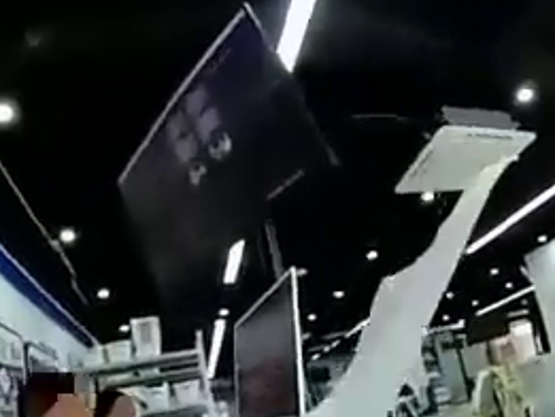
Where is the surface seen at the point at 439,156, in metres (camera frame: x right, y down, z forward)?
(1.199, -0.441, 3.245)

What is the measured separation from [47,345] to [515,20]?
14.646 feet

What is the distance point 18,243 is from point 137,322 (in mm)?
1691

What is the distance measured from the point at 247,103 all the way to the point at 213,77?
11.0 cm

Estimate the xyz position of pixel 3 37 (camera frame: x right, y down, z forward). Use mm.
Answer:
(-1482, -1060, 2026)

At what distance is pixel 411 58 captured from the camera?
277.9 cm

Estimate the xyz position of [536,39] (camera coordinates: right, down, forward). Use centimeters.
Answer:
(171.0, -130.0, 258.8)

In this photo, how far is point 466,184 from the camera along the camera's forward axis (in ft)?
12.061

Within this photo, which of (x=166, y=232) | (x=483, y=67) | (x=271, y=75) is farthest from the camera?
(x=483, y=67)

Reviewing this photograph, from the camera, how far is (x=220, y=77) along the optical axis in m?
0.815

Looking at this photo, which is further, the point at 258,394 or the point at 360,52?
the point at 360,52

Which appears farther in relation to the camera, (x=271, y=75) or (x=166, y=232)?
(x=166, y=232)

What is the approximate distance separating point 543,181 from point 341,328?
2995 millimetres

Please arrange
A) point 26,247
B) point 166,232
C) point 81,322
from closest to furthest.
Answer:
point 166,232
point 26,247
point 81,322

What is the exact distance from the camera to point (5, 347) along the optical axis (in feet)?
8.601

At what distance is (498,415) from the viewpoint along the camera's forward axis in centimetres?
203.7

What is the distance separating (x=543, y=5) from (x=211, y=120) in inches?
103.07

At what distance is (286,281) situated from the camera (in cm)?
72.1

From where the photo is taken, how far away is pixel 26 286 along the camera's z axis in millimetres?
3351

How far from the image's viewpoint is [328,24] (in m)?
2.487

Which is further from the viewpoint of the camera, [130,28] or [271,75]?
[130,28]

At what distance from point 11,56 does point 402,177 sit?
2.899 meters

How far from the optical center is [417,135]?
3460 millimetres
